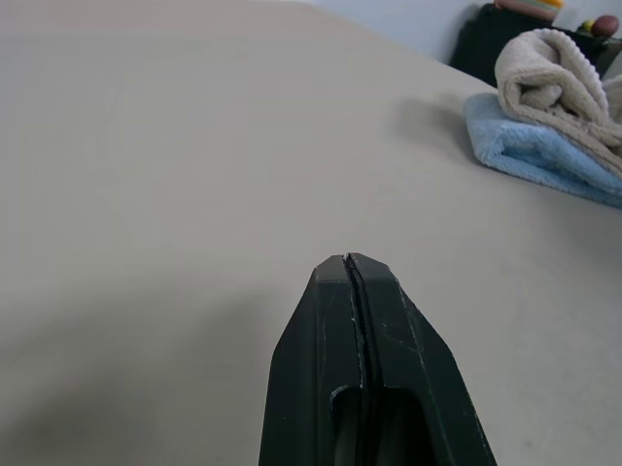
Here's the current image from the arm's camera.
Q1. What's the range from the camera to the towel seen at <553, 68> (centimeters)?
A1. about 28.8 centimeters

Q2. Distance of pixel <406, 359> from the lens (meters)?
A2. about 0.062 meters

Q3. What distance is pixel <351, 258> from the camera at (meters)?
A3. about 0.090 meters

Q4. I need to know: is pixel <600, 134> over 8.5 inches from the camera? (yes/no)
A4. yes

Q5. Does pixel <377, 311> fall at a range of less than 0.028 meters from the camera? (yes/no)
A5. no

